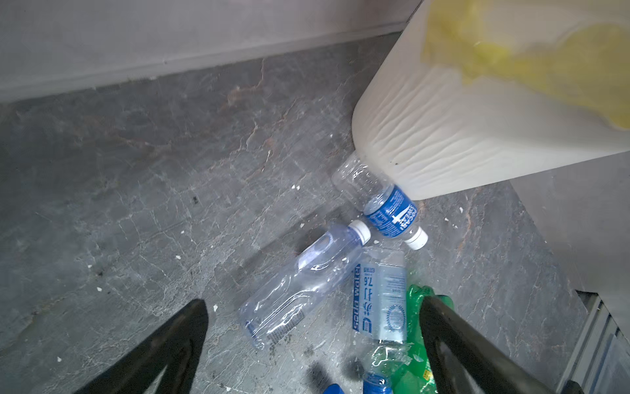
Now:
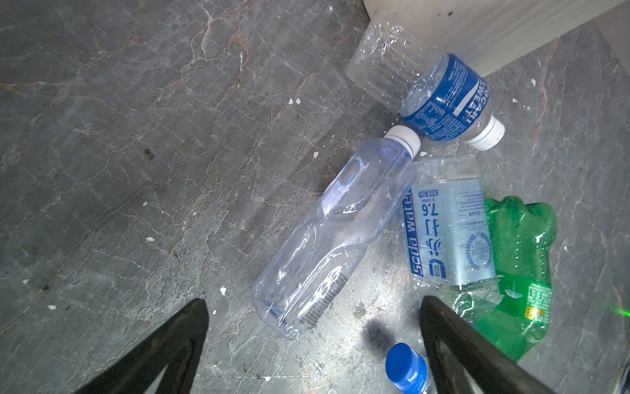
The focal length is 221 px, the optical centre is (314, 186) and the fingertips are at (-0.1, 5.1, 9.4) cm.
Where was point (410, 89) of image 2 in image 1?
[369, 200]
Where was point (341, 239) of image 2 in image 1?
[306, 287]
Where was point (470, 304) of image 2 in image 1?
[384, 356]
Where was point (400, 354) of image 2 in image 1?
[333, 393]
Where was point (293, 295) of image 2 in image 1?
[266, 317]
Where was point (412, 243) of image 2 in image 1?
[355, 305]
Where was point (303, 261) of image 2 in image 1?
[277, 299]
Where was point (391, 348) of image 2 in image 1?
[326, 389]
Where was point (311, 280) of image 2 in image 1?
[281, 309]
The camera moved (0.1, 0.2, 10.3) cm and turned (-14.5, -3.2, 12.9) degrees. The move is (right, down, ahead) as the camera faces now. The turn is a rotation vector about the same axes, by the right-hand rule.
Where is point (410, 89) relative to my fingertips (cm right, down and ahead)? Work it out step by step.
In image 1: (369, 200)
Lens distortion: small, but non-square pixels can throw off triangulation
Estimated depth ≈ 19.0 cm
Right of the camera ≈ 8.3 cm
Down from the camera ≈ -7.8 cm
From the fingertips = (right, down, depth) − fingertips = (8.3, -7.8, 19.0) − (-0.1, 5.1, 9.4) = (8.4, -12.9, 9.6) cm
Between the fingers? no
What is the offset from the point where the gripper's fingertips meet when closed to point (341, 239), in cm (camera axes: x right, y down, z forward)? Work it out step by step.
In image 1: (306, 287)
Lens distortion: small, but non-square pixels can throw off triangulation
Estimated depth ≈ 16.7 cm
Right of the camera ≈ 2.0 cm
Down from the camera ≈ 3.8 cm
From the fingertips = (right, down, depth) − fingertips = (2.0, 3.8, 16.7) − (-0.1, 5.1, 9.4) = (2.1, -1.3, 7.3) cm
Between the fingers? no
